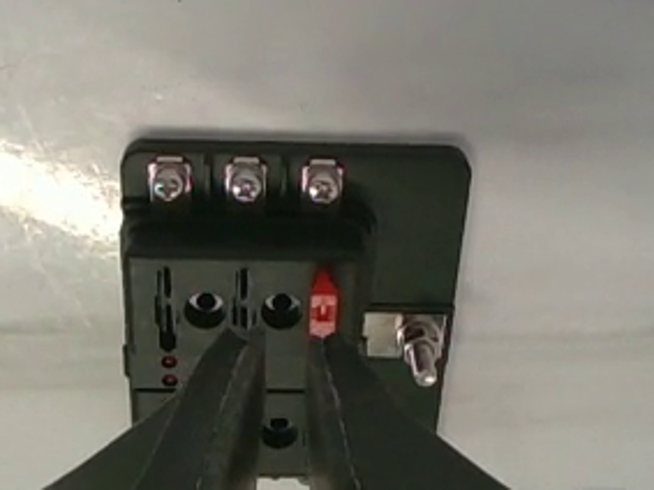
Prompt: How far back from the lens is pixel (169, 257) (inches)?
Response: 6.8 in

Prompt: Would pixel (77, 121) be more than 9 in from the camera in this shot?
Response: no

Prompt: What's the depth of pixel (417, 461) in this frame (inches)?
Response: 3.5 in

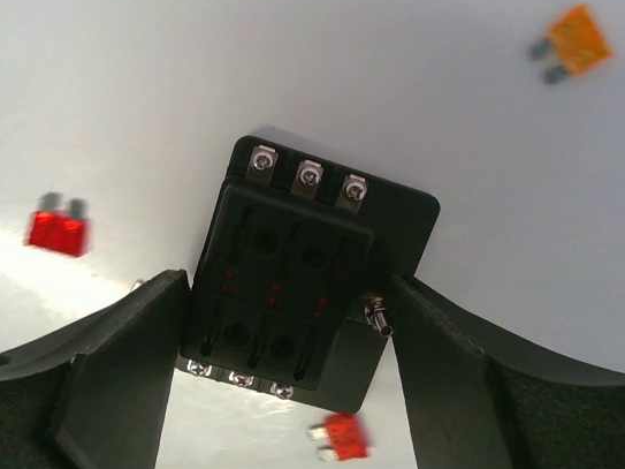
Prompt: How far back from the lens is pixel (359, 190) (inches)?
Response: 5.6 in

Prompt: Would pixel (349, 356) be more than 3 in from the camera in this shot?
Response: yes

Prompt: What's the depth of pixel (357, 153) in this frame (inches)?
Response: 6.0 in

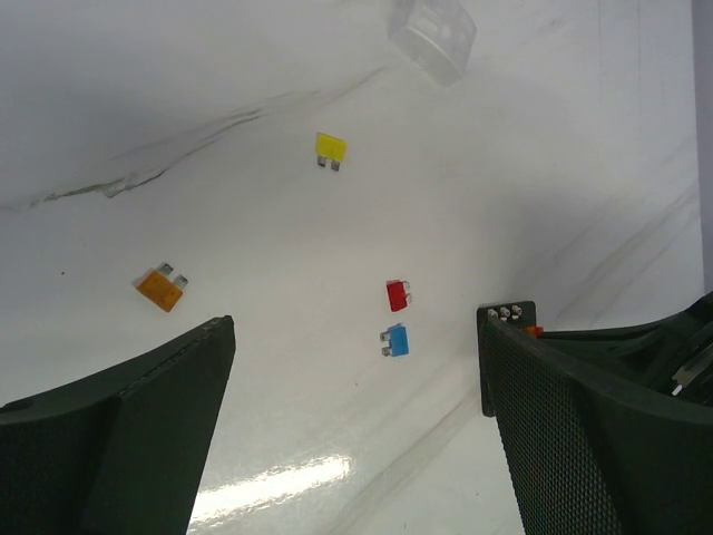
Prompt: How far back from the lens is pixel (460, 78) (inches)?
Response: 12.7 in

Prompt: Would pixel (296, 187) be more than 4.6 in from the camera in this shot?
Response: yes

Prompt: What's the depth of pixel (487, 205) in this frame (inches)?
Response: 13.9 in

